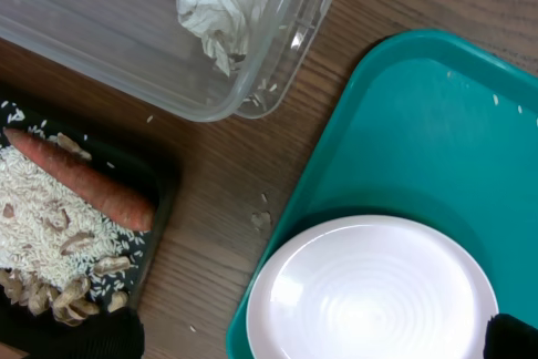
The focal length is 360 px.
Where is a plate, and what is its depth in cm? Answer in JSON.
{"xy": [372, 305], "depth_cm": 28.5}
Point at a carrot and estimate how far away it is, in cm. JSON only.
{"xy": [111, 197], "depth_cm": 24.8}
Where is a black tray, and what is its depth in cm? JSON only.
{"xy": [0, 320], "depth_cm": 30.1}
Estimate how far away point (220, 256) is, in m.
0.29
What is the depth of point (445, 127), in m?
0.25
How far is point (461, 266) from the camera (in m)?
0.26
